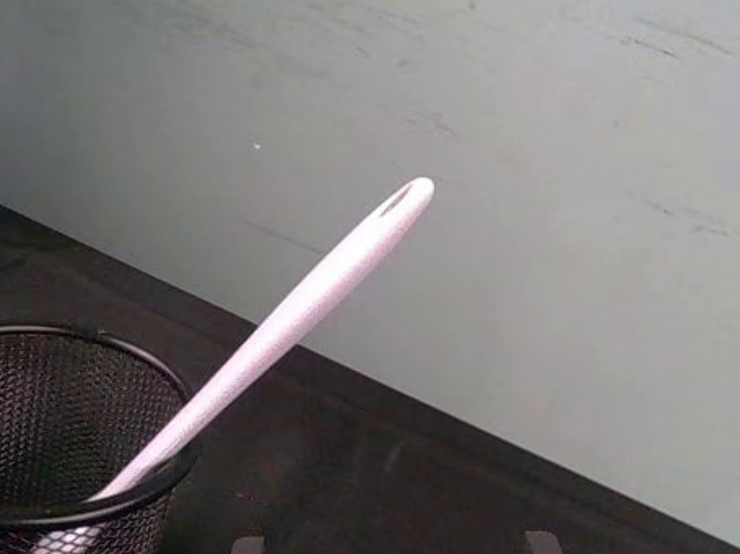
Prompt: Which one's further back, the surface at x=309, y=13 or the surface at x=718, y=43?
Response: the surface at x=309, y=13

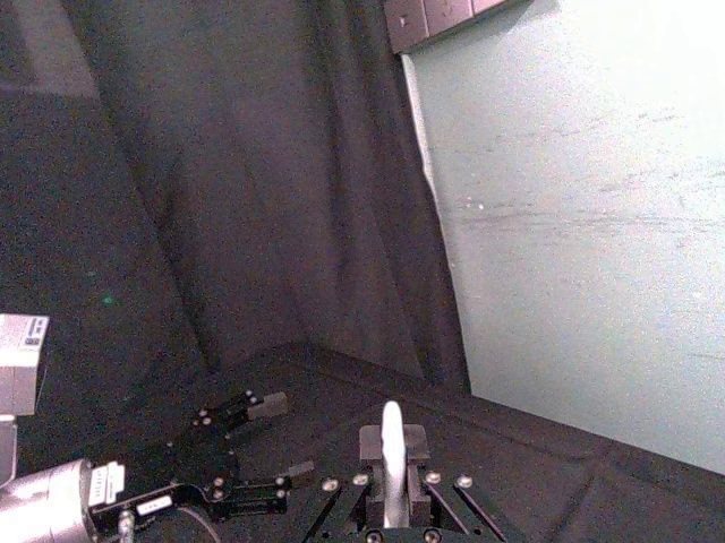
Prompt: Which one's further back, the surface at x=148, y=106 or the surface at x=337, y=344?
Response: the surface at x=337, y=344

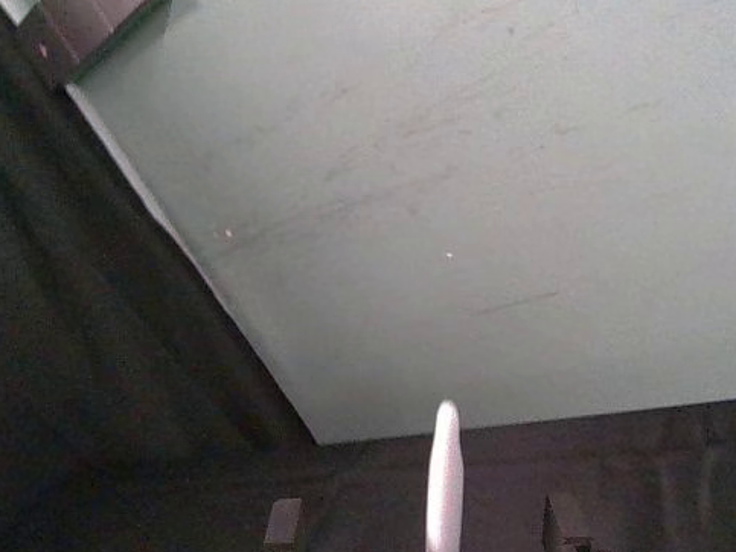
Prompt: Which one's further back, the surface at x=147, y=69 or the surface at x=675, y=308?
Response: the surface at x=147, y=69

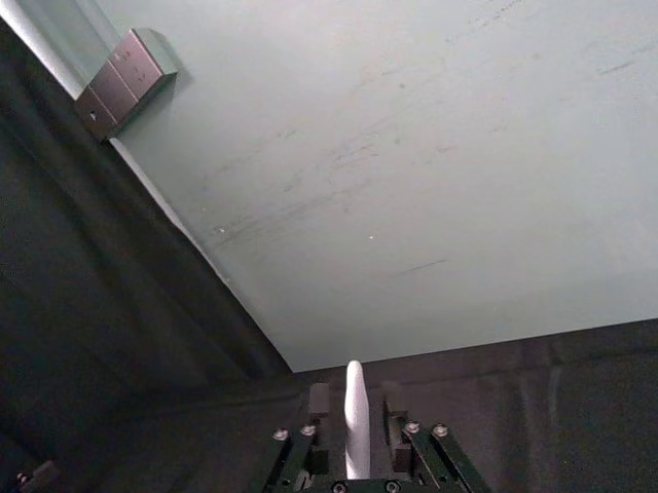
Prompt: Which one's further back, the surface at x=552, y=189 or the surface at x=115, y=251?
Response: the surface at x=115, y=251

